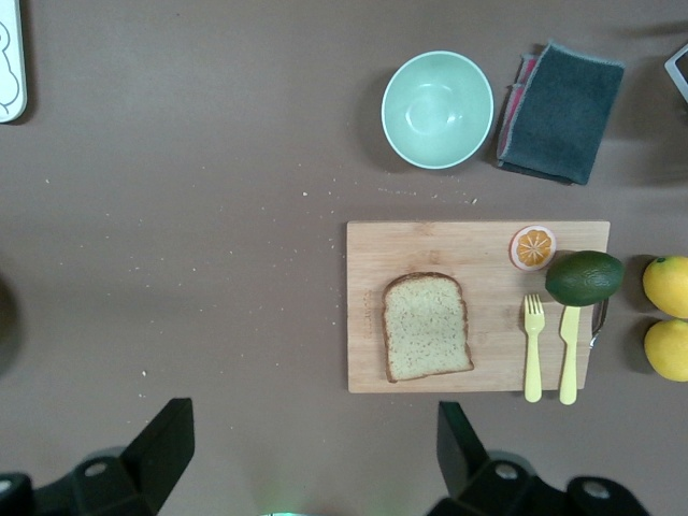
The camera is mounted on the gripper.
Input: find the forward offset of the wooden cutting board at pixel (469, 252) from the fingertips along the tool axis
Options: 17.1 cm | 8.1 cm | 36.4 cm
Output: 36.4 cm
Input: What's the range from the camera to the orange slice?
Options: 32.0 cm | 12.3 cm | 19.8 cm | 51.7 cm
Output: 51.7 cm
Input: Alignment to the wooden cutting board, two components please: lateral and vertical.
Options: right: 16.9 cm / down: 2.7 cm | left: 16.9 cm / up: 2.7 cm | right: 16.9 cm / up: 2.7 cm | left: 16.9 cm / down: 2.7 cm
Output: right: 16.9 cm / up: 2.7 cm
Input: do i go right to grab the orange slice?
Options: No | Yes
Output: Yes
